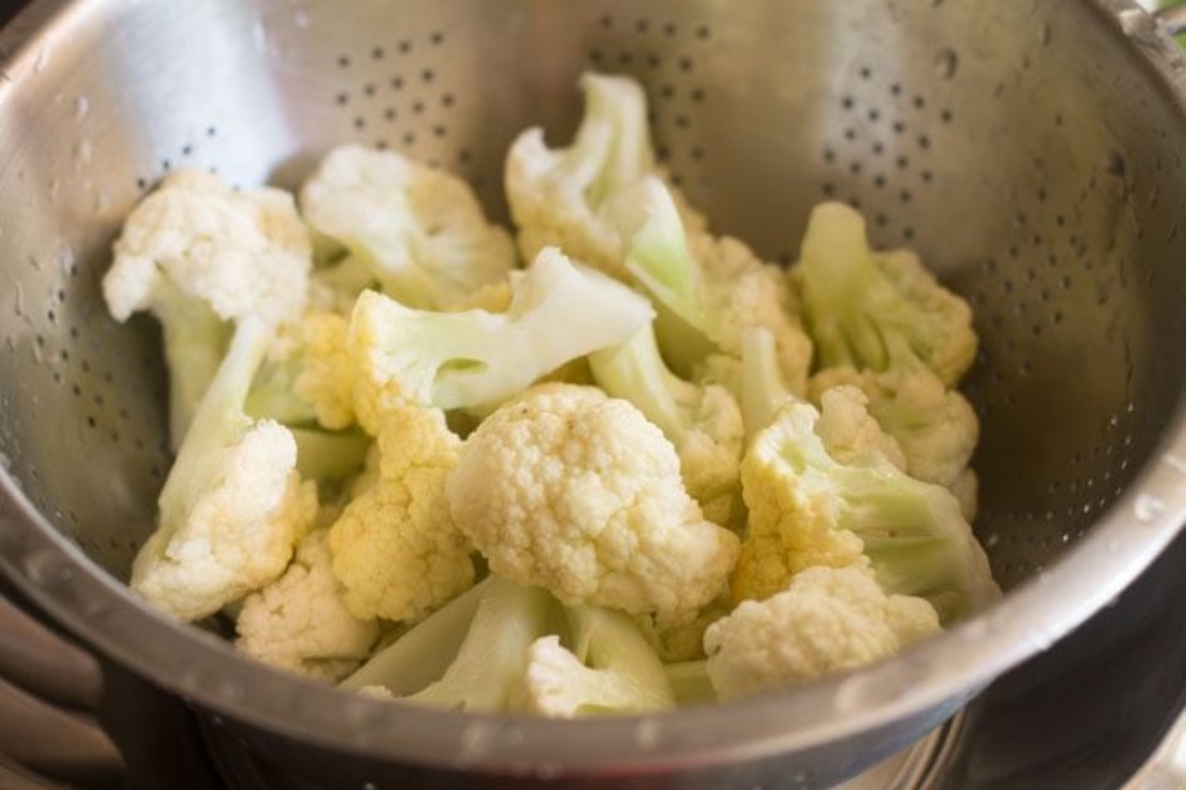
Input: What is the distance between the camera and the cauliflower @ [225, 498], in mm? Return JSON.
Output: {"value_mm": 439}
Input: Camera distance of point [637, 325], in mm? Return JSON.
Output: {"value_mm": 462}
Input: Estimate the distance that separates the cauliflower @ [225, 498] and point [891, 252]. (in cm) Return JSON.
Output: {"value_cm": 18.3}
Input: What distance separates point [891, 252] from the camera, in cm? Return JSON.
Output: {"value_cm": 52.0}
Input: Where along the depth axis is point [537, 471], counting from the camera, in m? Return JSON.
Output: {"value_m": 0.418}
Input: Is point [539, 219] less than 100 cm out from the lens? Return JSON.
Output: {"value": true}
